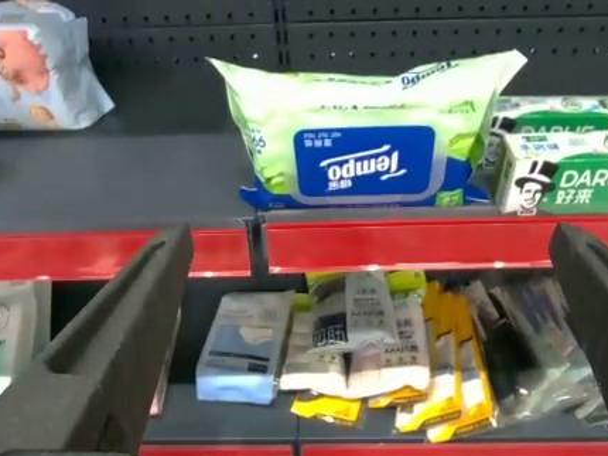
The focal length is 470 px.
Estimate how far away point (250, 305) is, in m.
0.79
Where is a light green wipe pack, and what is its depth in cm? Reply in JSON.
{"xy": [361, 140], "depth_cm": 31.5}
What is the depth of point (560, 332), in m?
0.70
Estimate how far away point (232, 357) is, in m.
0.71
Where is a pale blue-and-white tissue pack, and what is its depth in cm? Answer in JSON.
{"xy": [242, 349], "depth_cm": 72.3}
